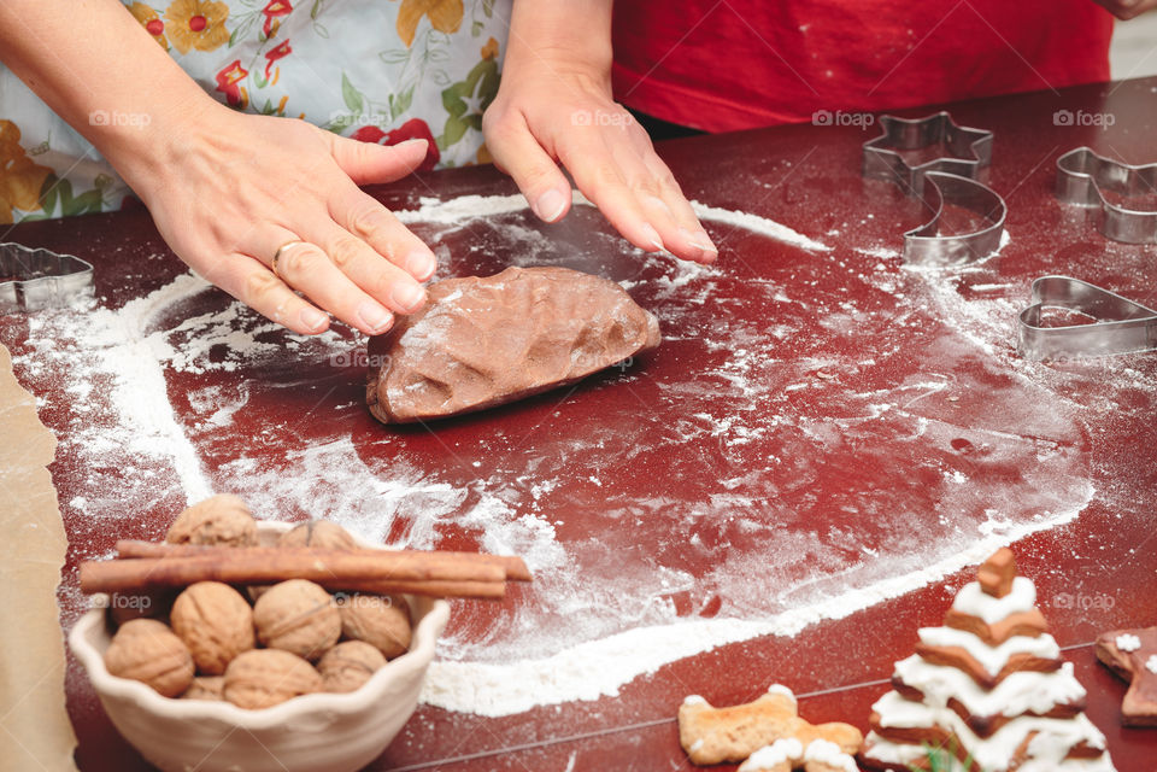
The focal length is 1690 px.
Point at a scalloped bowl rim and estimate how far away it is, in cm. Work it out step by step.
Position in the image: (271, 713)
Endpoints: (94, 680), (430, 659)
Size in the image = √((430 − 94)² + (680 − 659)²) = 337 px
Real size ≈ 10.7 cm
Depth = focal length × real size ÷ size in the image = 1690 × 10.7 ÷ 337 = 53.7 cm
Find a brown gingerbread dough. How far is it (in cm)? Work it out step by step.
Position in the image: (501, 343)
Endpoints: (369, 376), (639, 306)
Size in the image = √((639 − 369)² + (376 − 306)²) = 279 px
Real size ≈ 12.9 cm
Depth = focal length × real size ÷ size in the image = 1690 × 12.9 ÷ 279 = 78.1 cm
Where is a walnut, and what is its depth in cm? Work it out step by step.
Position in the image: (268, 678)
Endpoints: (225, 683), (318, 674)
Size in the image = √((318 − 225)² + (683 − 674)²) = 93 px
Real size ≈ 3.0 cm
Depth = focal length × real size ÷ size in the image = 1690 × 3.0 ÷ 93 = 54.5 cm
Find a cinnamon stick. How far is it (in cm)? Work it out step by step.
Position in the image: (282, 568)
Endpoints: (80, 572), (503, 568)
Size in the image = √((503 − 80)² + (572 − 568)²) = 423 px
Real size ≈ 14.2 cm
Depth = focal length × real size ÷ size in the image = 1690 × 14.2 ÷ 423 = 56.7 cm
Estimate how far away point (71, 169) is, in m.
0.973
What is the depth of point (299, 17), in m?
0.968
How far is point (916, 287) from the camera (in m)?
0.880
